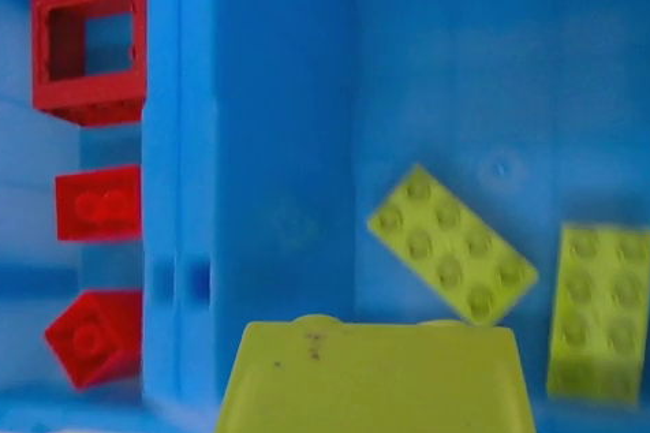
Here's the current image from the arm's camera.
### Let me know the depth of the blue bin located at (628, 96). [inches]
Approximately 8.2 inches.

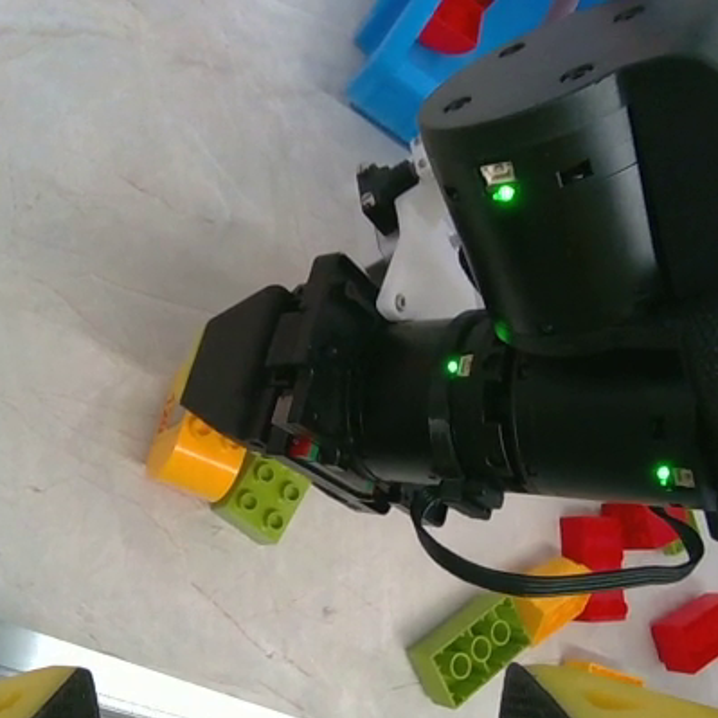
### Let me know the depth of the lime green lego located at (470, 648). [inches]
Approximately 14.6 inches.

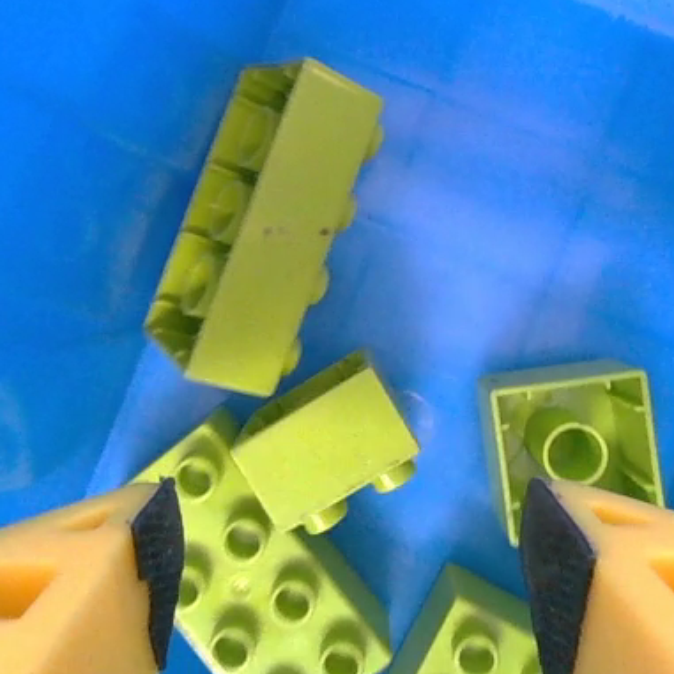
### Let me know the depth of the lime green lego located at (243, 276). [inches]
Approximately 5.2 inches.

